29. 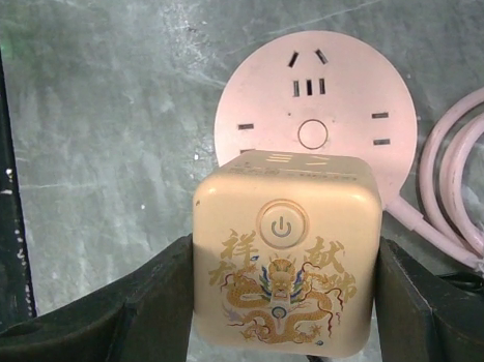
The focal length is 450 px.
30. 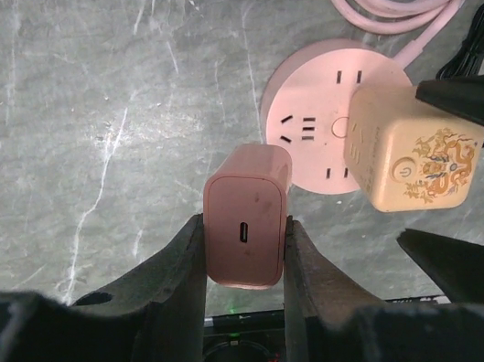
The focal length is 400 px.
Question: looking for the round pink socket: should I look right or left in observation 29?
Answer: right

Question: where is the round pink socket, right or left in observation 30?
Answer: right

